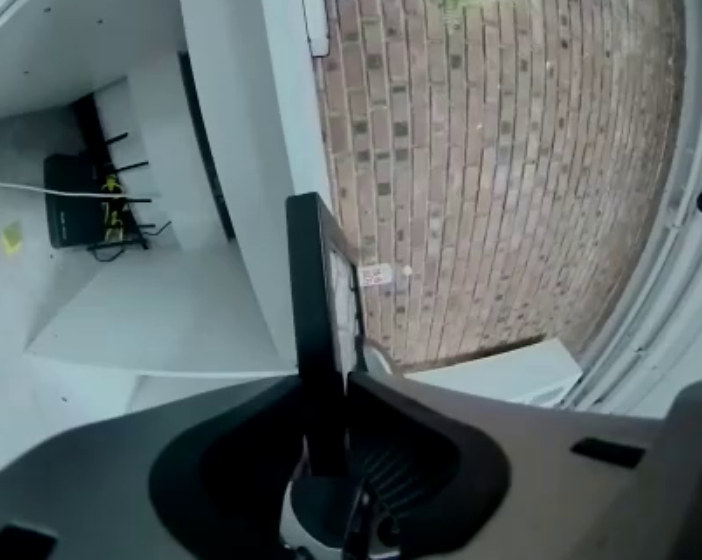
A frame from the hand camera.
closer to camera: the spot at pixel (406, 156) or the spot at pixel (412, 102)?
The spot at pixel (412, 102)
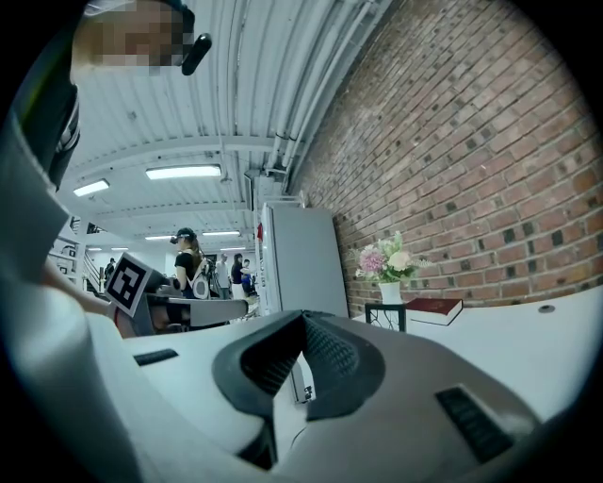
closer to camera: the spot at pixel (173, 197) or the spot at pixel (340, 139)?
The spot at pixel (340, 139)
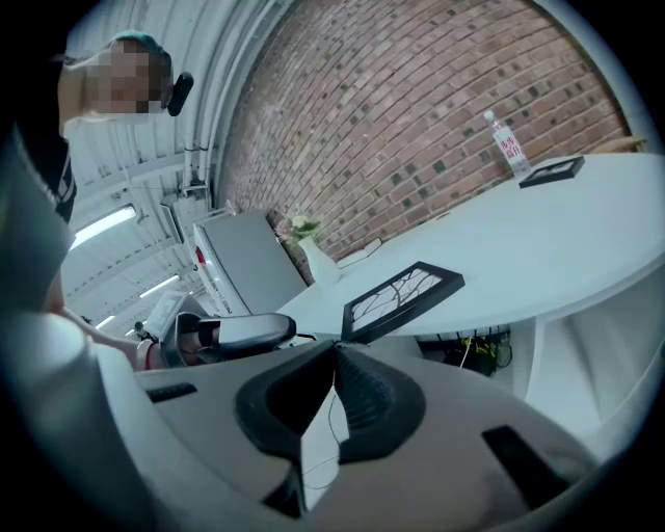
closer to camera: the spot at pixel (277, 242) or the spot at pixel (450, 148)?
The spot at pixel (450, 148)
